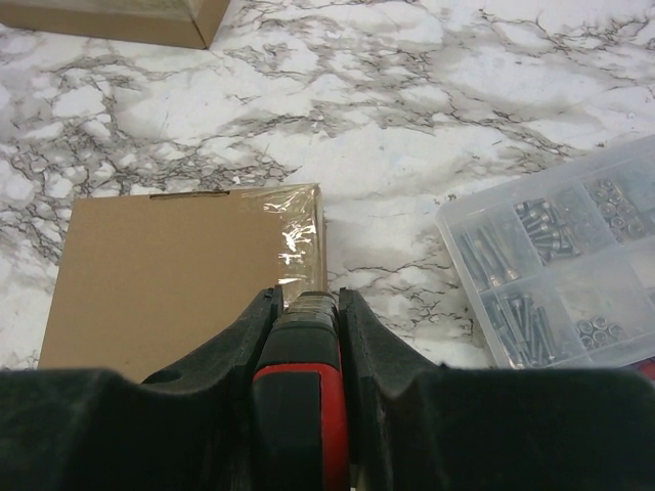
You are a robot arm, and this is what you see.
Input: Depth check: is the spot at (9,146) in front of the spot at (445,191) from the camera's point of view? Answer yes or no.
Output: No.
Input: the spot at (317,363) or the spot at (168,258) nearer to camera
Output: spot at (317,363)
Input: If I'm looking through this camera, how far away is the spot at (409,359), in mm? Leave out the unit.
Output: 82
